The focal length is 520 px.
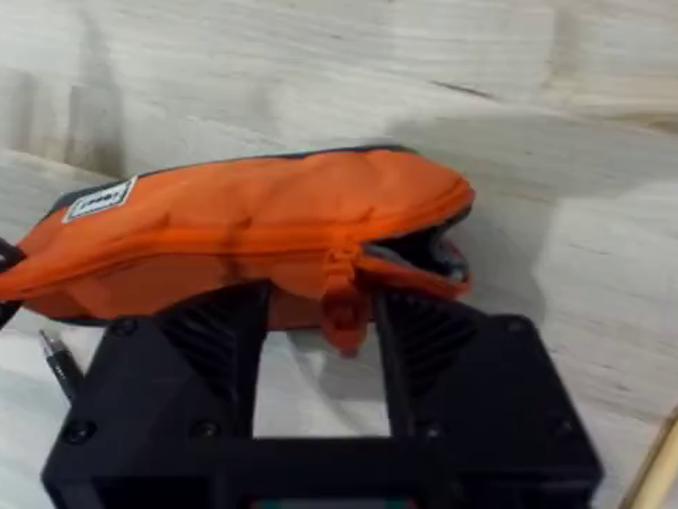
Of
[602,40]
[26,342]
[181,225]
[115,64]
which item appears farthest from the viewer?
[26,342]

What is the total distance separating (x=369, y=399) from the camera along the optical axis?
28.8 cm

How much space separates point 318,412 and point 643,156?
0.211 metres

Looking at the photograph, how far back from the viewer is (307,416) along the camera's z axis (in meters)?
0.295

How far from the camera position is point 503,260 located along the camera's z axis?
267 millimetres

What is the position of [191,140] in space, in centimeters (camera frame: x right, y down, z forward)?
(-8.3, -6.4, 28.5)

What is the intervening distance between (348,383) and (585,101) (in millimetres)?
188

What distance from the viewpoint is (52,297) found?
241 millimetres

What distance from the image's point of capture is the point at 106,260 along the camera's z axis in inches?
8.28

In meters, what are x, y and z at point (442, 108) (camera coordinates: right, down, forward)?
(0.052, -0.074, 0.262)

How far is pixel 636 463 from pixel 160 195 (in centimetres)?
26.7

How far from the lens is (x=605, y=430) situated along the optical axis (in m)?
0.270

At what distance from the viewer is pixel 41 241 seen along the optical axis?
0.233 metres

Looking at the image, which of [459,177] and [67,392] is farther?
[67,392]

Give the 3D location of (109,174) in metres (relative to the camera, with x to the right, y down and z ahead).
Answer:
(-0.134, -0.047, 0.295)

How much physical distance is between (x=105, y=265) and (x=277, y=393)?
5.10 inches

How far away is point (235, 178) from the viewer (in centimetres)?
21.6

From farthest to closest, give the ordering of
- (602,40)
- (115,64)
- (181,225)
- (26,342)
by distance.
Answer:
1. (26,342)
2. (115,64)
3. (602,40)
4. (181,225)

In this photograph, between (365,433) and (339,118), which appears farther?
(365,433)

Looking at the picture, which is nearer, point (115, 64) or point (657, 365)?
point (657, 365)

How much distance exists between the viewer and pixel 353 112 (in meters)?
0.269

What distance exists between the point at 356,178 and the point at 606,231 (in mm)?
131
